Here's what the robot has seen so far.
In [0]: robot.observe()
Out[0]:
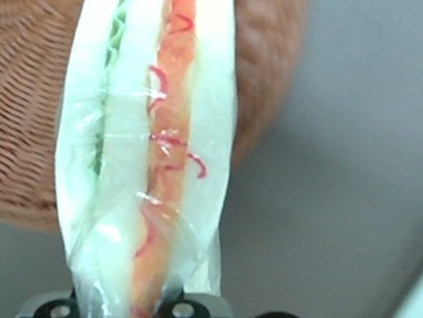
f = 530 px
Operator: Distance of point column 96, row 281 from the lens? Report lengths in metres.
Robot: 0.132m.
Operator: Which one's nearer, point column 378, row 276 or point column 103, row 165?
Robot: Point column 103, row 165.
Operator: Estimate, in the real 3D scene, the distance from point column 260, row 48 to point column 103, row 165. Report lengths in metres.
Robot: 0.170m.
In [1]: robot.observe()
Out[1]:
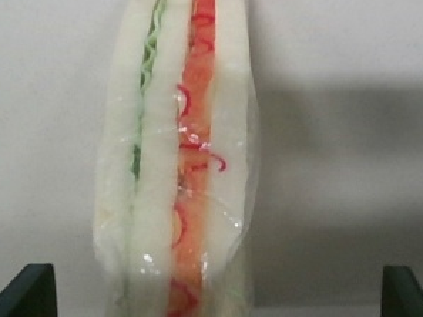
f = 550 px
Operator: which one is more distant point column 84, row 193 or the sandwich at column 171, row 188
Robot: Point column 84, row 193.
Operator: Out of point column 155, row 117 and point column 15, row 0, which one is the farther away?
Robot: Point column 15, row 0.
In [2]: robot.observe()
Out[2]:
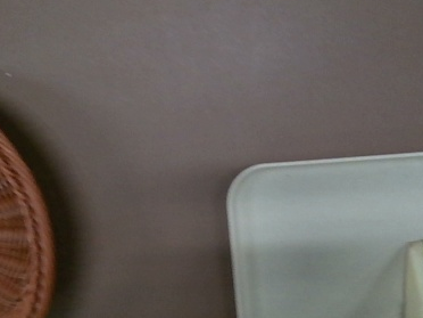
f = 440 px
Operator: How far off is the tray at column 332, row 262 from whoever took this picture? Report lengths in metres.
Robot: 0.379m.
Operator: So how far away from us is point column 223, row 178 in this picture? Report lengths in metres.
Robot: 0.383m.
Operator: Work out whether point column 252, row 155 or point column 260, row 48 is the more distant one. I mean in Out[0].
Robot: Point column 252, row 155.
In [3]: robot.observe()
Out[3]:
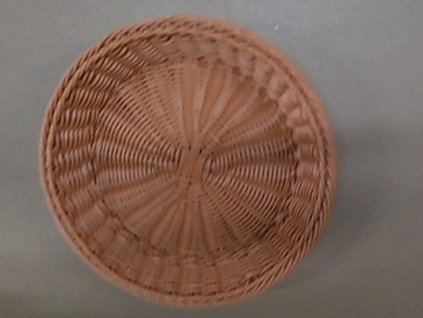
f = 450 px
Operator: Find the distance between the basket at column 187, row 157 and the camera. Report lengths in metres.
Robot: 0.485m.
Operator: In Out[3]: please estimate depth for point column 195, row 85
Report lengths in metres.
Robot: 0.468m.
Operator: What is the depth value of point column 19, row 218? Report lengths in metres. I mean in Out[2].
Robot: 0.393m.
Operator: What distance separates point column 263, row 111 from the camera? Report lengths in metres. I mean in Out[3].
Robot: 0.463m.
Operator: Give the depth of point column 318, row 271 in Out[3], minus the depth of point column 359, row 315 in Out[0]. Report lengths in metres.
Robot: 0.129m.
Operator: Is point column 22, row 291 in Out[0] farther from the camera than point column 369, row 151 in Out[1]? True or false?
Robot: True.
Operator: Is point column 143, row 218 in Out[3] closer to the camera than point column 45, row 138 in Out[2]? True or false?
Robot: False.
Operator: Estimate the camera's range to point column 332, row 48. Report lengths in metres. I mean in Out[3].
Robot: 0.458m.
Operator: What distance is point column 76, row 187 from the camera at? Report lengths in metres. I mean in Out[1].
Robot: 0.261m.
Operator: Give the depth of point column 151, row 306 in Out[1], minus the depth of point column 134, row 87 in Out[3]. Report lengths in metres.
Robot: -0.315m.
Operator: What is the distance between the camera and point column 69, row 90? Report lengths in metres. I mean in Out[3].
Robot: 0.444m.
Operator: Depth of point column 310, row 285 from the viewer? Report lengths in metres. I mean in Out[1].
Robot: 0.261m.
